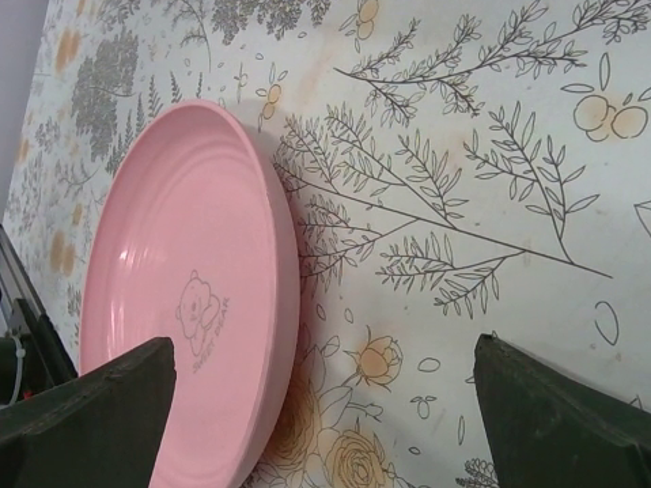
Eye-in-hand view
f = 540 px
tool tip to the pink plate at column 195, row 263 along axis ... 10.2 cm
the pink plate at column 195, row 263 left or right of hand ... left
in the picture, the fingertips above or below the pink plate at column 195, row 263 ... below
